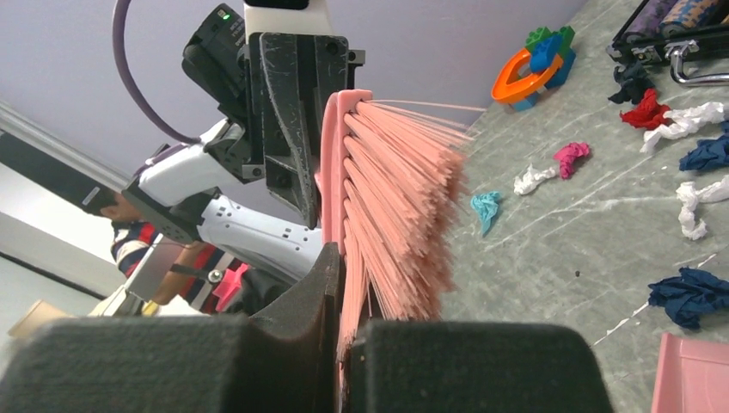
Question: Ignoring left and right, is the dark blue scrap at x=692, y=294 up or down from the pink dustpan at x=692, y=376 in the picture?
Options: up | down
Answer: up

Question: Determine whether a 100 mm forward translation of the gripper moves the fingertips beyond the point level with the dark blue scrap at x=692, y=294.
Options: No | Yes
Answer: Yes

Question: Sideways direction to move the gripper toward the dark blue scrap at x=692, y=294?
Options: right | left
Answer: right

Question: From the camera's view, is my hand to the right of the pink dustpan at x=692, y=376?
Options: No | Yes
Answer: No

